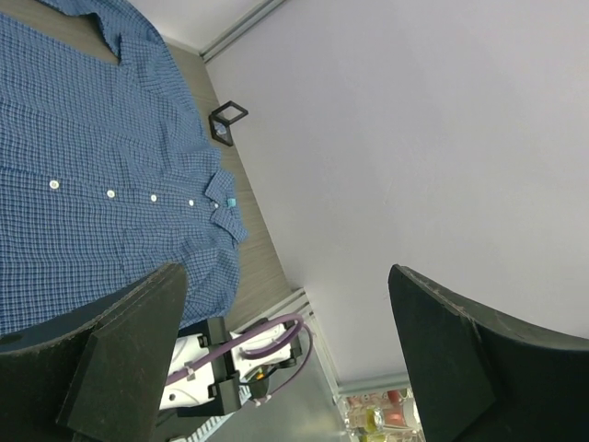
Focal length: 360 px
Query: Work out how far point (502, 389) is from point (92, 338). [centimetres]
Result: The estimated distance from point (92, 338) to point (502, 389) is 8.4cm.
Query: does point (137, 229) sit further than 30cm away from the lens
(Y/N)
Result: Y
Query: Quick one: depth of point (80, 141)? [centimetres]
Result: From the viewpoint of this photo, point (80, 141) is 59.0cm away.
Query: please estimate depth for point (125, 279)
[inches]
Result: Measured from the camera, point (125, 279) is 22.4in away.
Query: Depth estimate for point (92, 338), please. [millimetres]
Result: Point (92, 338) sits 76mm from the camera.
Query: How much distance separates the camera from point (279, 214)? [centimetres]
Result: The estimated depth of point (279, 214) from the camera is 99.4cm.
